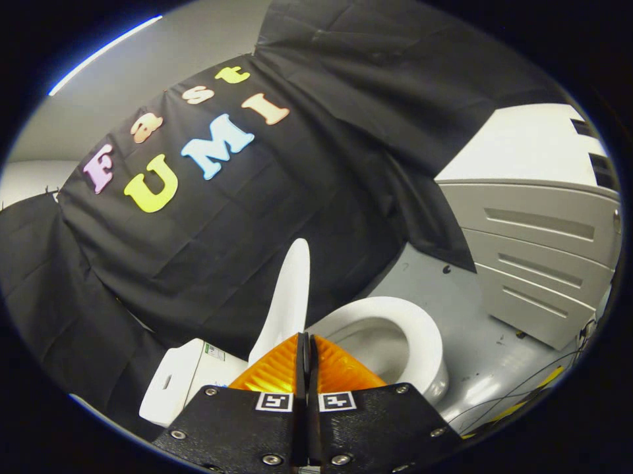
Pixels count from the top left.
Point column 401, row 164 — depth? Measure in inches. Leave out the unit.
37.6
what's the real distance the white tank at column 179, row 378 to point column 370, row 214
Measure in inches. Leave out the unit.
48.9
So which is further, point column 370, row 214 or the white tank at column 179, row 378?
point column 370, row 214
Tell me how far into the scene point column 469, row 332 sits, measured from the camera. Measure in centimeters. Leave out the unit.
58.6
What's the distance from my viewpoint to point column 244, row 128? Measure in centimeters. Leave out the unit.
106.2
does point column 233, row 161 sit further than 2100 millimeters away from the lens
no
